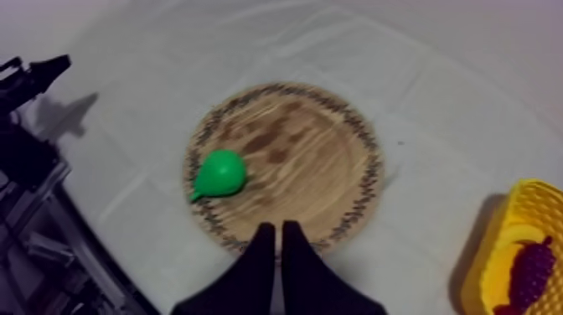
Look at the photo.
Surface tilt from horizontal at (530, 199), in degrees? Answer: Around 84 degrees
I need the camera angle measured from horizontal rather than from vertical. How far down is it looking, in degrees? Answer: Around 63 degrees
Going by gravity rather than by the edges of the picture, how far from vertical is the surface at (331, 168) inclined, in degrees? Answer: Around 88 degrees
